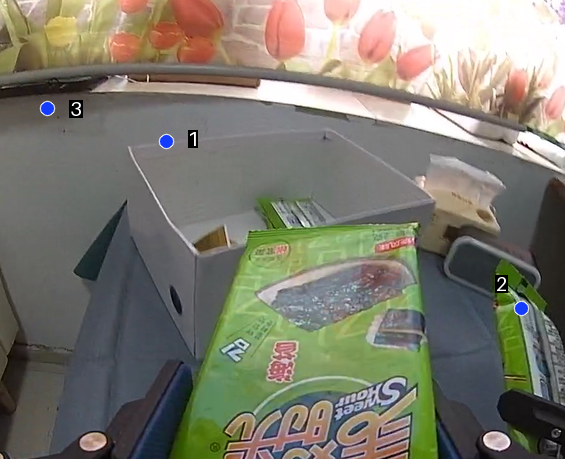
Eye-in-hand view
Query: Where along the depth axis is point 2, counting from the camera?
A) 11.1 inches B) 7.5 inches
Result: B) 7.5 inches
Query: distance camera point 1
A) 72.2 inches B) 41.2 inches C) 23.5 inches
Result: C) 23.5 inches
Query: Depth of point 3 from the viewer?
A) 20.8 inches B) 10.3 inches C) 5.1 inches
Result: A) 20.8 inches
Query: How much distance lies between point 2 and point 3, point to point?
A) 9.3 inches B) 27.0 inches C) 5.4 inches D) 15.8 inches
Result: B) 27.0 inches
